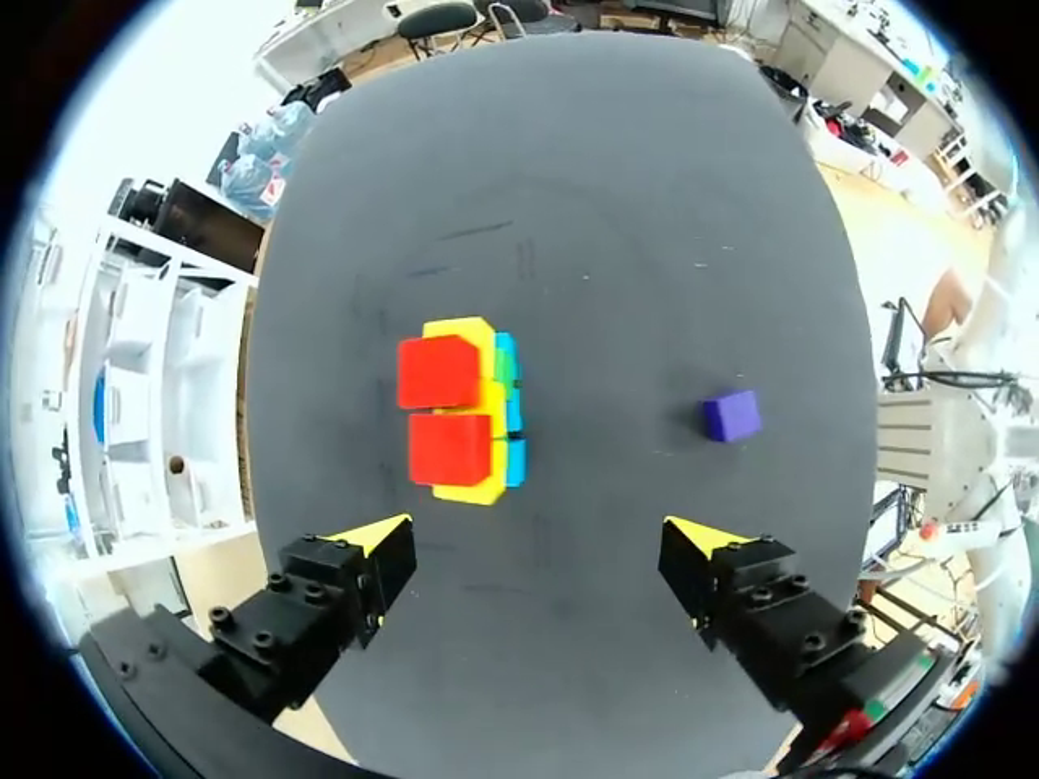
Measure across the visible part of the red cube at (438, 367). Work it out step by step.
Real span ~ 2.9 cm
Opposite edges: (438, 336), (438, 406)
Span in the image = 406 - 336 = 70 px
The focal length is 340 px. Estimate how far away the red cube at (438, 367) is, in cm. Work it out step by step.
Distance = focal length * real span / span in the image = 340 * 2.9 / 70 = 14.1 cm
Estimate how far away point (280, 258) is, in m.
0.306
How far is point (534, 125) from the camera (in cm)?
26.9
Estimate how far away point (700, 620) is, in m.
0.069
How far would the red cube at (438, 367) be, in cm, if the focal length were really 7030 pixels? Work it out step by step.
Distance = focal length * real span / span in the image = 7030 * 2.9 / 70 = 291.2 cm
